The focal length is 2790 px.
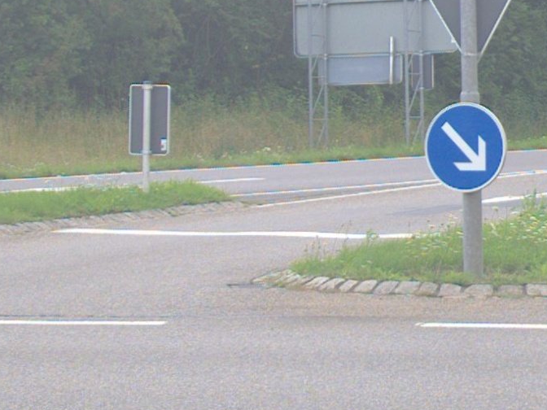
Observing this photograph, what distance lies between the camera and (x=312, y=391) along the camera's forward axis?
42.6ft

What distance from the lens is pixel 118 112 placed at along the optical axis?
4808 cm

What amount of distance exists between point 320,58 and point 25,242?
3076 centimetres

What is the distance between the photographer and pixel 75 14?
48232mm

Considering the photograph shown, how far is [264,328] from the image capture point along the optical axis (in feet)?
53.7

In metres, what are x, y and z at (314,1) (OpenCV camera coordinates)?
(0.80, -3.92, 53.99)

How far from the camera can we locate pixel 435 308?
1750 centimetres

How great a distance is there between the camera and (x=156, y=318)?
1714cm

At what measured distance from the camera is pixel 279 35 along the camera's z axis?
53.7 meters

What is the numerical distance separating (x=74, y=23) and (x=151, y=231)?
74.1 ft

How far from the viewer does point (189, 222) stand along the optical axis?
27.6 metres

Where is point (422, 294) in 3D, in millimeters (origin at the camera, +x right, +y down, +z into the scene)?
(997, 591, 18684)

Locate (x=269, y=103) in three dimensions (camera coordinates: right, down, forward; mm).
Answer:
(-74, -1880, 52118)

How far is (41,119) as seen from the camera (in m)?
46.6
